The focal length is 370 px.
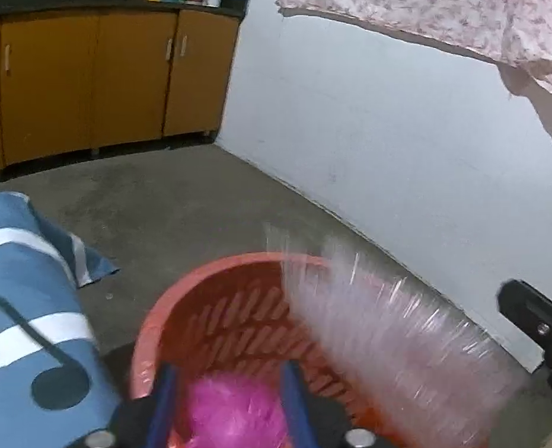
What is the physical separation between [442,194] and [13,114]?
1.681 m

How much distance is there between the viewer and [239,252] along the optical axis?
1204 millimetres

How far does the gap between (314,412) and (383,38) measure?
4.757 ft

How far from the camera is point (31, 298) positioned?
0.214 metres

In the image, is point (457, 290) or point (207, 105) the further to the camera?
point (207, 105)

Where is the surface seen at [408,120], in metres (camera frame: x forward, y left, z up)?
(1.265, -0.496, 0.399)

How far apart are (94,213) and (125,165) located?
18.13 inches

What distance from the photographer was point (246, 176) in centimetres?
176.0

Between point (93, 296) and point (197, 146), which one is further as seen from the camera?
point (197, 146)

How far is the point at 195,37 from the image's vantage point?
62.32 inches

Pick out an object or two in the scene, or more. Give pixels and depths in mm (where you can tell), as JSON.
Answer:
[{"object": "pink plastic ball", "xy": [236, 426]}, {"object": "red basket", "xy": [227, 299], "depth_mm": 320}]

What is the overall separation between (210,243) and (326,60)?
3.029 feet

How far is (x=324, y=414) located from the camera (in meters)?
0.085

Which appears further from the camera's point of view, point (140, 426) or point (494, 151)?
point (494, 151)

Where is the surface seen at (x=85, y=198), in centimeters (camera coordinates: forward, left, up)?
(126.5, 72.3, 11.8)

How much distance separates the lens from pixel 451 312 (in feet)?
4.028

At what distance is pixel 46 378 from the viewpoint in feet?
0.544

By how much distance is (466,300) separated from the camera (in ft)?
4.014
